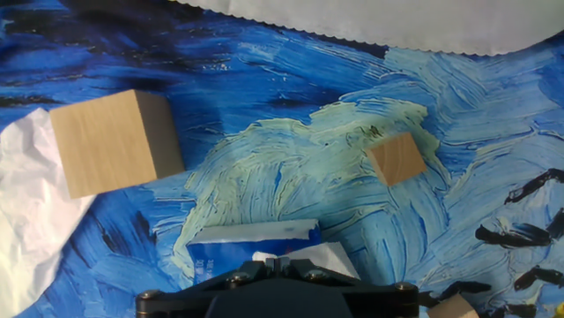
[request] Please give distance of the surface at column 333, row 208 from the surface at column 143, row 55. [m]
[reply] Around 0.189 m, point to point.
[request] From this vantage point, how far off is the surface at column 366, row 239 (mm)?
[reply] That's 311 mm.
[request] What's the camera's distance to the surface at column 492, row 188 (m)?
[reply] Its depth is about 0.306 m.
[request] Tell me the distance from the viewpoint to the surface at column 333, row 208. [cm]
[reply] The camera is 31.0 cm from the surface at column 333, row 208.
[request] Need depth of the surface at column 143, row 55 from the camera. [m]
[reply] About 0.309 m.
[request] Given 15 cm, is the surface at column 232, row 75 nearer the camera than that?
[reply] no
